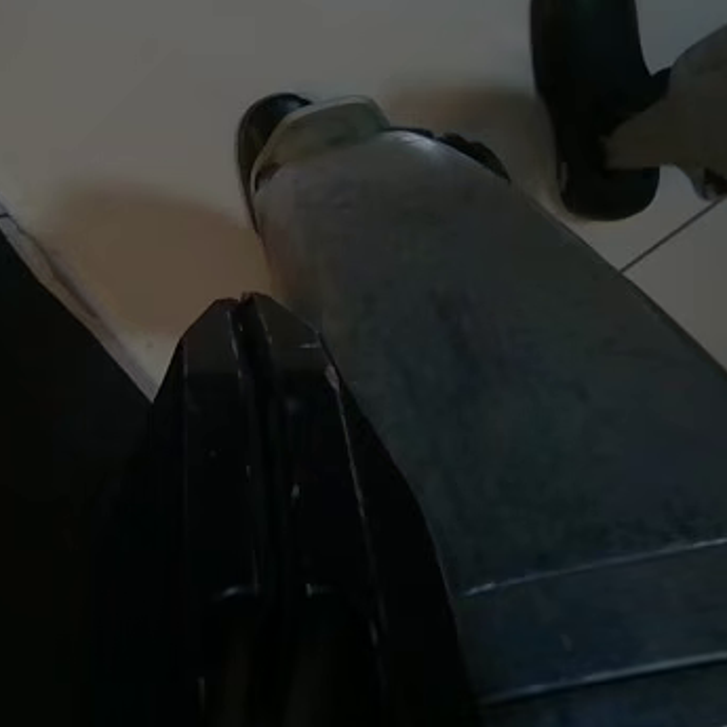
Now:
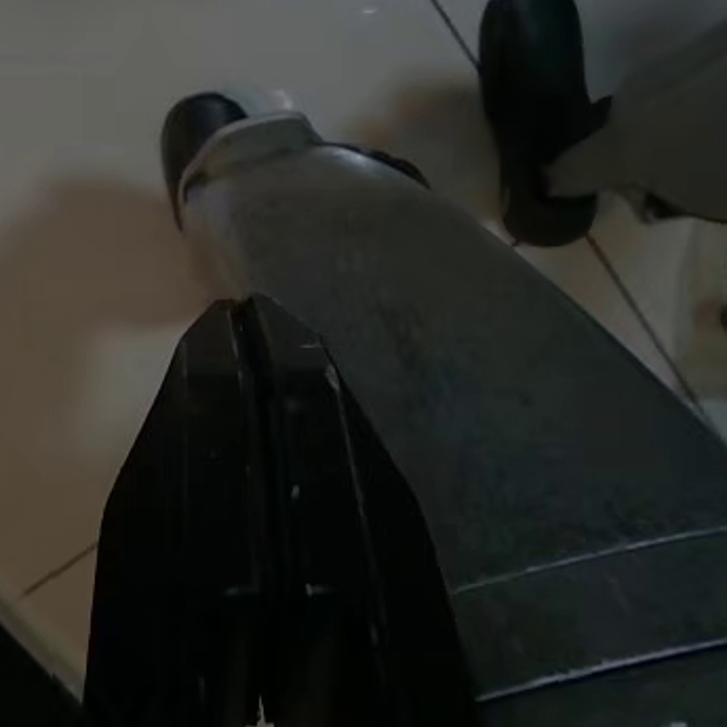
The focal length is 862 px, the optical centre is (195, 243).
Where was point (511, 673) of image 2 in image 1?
on the gripper
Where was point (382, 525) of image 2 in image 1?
on the gripper
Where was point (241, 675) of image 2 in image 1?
on the gripper
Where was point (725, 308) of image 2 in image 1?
out of view
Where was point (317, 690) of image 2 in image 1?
on the gripper
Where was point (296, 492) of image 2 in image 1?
on the gripper
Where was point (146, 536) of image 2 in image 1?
on the gripper
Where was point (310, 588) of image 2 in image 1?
on the gripper
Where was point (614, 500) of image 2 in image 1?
on the gripper
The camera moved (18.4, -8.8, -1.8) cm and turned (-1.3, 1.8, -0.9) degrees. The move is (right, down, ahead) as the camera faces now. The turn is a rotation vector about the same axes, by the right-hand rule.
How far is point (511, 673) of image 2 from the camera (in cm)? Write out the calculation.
In image 1: it moves with the camera, so can't triangulate
Estimated depth: about 8.8 cm
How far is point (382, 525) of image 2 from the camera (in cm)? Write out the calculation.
In image 1: it moves with the camera, so can't triangulate
Estimated depth: about 7.3 cm
